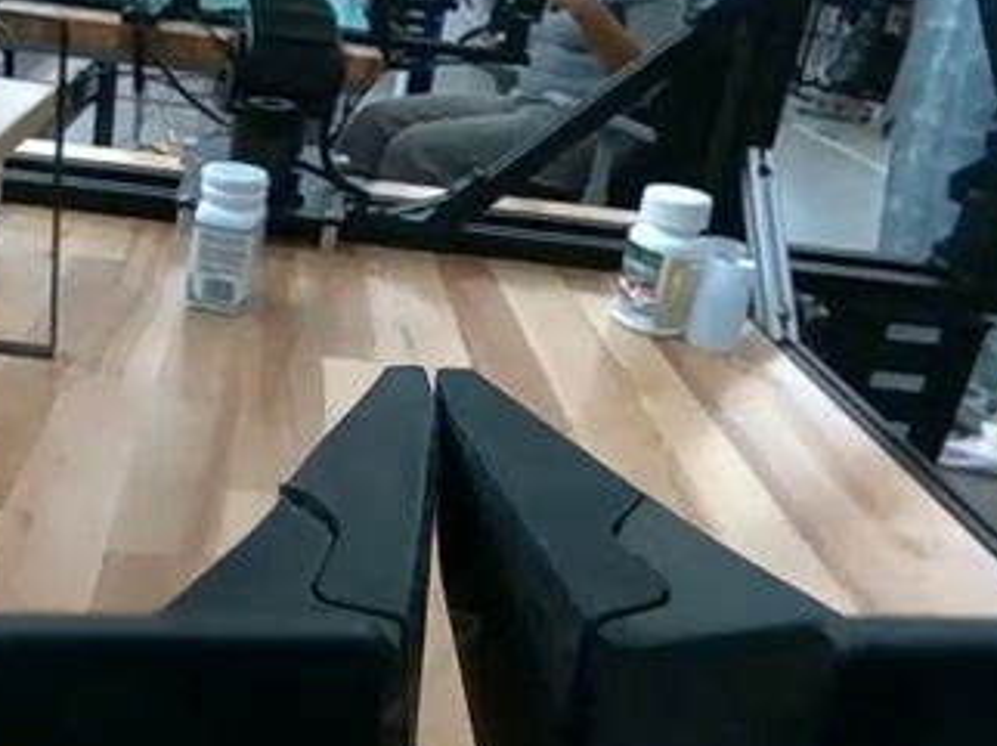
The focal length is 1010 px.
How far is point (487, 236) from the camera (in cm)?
78.9
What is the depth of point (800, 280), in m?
0.807
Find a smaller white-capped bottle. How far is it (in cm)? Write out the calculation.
Position in the image: (230, 218)
Edges: (217, 312), (236, 161)
Span in pixels = √((236 - 217)² + (312 - 161)²) = 152 px
Real span ≈ 9.5 cm
Depth = focal length × real span / span in pixels = 1010 × 9.5 / 152 = 63.1 cm
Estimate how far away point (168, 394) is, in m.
0.519
